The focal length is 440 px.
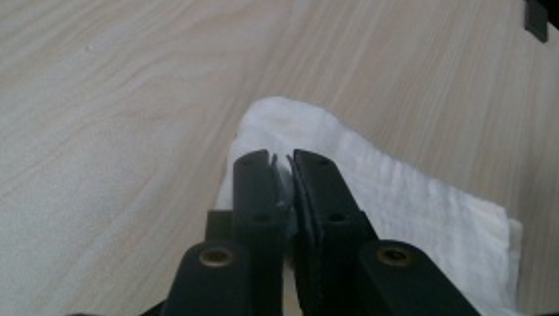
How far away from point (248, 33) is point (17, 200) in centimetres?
12.2

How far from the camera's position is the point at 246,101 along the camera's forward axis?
0.183m

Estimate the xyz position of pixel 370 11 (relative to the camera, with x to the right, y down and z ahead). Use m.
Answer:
(0.052, -0.084, 0.256)

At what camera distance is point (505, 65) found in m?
0.302

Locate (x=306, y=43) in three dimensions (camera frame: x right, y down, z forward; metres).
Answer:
(0.013, -0.056, 0.217)

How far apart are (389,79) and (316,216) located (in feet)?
0.560

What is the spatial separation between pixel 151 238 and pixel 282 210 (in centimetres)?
7.2

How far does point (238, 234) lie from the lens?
0.077 meters

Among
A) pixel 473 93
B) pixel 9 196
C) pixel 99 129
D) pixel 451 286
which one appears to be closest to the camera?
pixel 451 286

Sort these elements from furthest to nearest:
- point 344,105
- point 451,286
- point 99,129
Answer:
point 344,105, point 99,129, point 451,286

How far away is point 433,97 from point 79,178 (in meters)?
0.189

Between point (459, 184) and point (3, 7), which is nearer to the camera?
point (3, 7)

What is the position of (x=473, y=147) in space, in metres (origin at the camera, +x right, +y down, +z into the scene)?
(0.103, -0.005, 0.244)

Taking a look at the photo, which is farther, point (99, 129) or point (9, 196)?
point (99, 129)

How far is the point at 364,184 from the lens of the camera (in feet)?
0.624

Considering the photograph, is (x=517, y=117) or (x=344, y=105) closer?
(x=344, y=105)

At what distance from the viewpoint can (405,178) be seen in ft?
0.662

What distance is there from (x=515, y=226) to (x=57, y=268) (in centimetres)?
20.9

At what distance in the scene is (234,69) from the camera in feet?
0.614

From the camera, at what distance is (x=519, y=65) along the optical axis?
1.019ft

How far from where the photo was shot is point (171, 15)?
0.184 metres

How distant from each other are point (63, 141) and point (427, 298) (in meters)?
0.121

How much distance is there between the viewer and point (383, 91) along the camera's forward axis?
0.749ft
